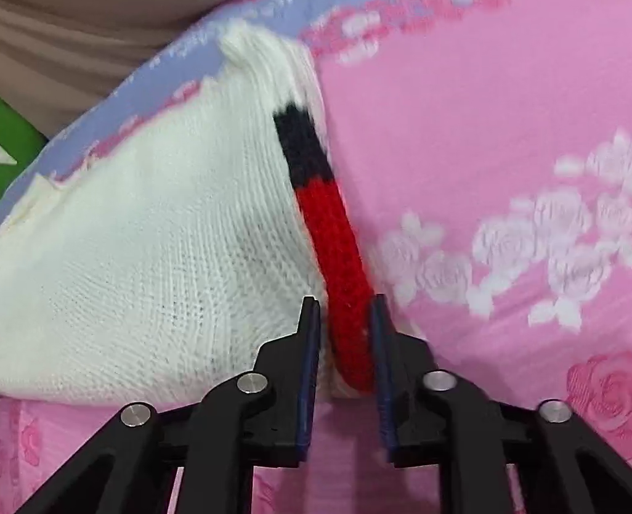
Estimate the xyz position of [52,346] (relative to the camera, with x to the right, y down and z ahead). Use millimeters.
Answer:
(-156, 58, 182)

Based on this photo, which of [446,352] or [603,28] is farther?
[603,28]

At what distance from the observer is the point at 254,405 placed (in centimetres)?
7.5

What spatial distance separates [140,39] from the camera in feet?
1.908

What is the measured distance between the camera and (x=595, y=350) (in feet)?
0.307

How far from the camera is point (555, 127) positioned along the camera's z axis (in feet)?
0.468

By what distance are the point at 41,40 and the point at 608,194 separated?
2.854 ft

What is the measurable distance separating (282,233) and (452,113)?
113mm

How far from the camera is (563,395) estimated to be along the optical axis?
9.3cm

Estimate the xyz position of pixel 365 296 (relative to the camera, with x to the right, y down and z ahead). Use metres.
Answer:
(0.016, 0.013, 0.120)

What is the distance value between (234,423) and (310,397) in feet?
0.063

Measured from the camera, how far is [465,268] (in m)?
0.132

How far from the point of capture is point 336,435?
0.398 ft

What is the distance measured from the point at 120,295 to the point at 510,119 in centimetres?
21.2

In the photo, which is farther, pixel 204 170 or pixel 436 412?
pixel 204 170

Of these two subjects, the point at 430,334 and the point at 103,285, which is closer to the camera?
the point at 430,334

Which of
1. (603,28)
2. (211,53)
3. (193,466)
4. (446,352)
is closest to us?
(193,466)

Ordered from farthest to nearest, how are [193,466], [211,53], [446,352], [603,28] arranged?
[211,53]
[603,28]
[446,352]
[193,466]

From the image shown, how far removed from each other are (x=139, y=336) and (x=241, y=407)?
0.339 ft

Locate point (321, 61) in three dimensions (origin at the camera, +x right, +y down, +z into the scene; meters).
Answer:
(0.002, -0.155, 0.276)

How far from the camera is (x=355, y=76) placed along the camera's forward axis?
0.790 feet

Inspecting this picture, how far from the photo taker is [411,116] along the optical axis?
0.630 feet

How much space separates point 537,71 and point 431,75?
0.217 ft
